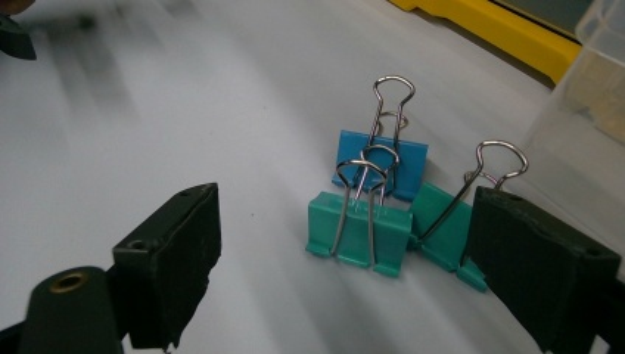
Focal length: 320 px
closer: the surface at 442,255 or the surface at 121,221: surface at 442,255
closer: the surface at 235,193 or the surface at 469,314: surface at 469,314
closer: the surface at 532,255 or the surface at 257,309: surface at 532,255
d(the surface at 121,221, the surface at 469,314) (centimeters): 17.2
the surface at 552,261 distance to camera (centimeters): 6.5
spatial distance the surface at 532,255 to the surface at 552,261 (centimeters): 0.5
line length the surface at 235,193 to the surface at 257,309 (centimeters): 6.0
